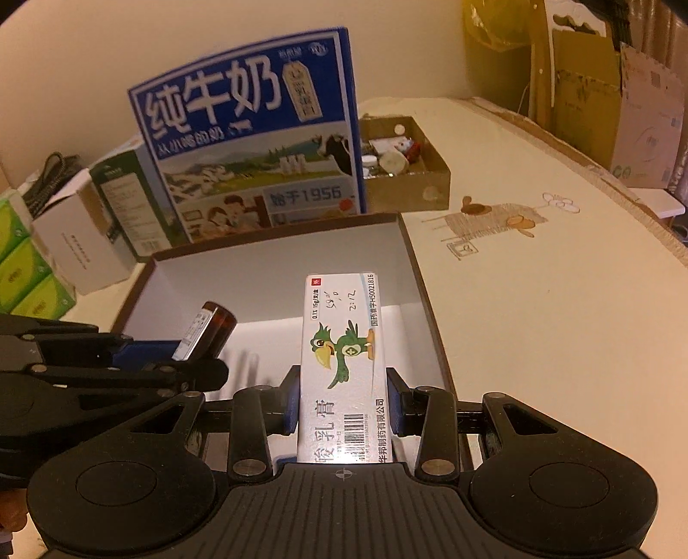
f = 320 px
Looking through the camera, the white medicine carton @ (342, 353) is about 13.1 cm away.
Depth-wise, the point at (313, 242) exceeds the point at (370, 369) by 15.9 cm.
From the white medicine carton @ (342, 353) to the point at (556, 209) it is 51.5 cm.
From where the picture was taken, the point at (556, 209) is about 44.9 cm away.
The point at (448, 288) sits 36.2 cm from the camera.
The distance from the camera to the point at (165, 73) is 21.8 cm.
